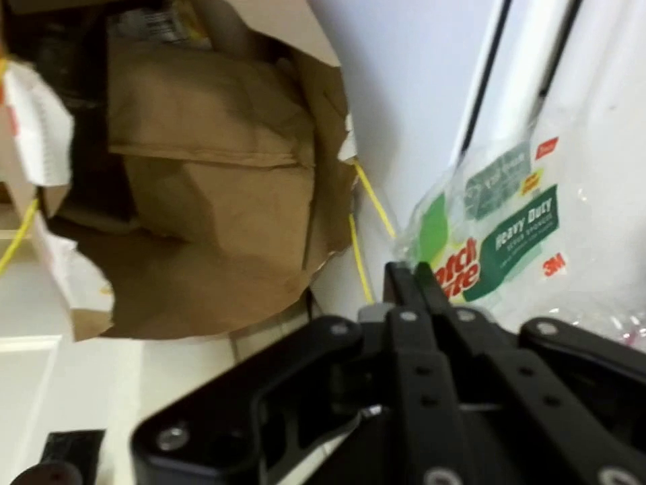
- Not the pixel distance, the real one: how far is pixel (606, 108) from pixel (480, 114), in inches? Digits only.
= 2.7
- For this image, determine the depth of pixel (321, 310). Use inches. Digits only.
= 21.0
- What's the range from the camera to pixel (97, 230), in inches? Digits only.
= 17.7
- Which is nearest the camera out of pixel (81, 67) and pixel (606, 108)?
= pixel (606, 108)
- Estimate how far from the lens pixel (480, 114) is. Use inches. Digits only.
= 11.4
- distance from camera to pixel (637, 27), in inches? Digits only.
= 8.8
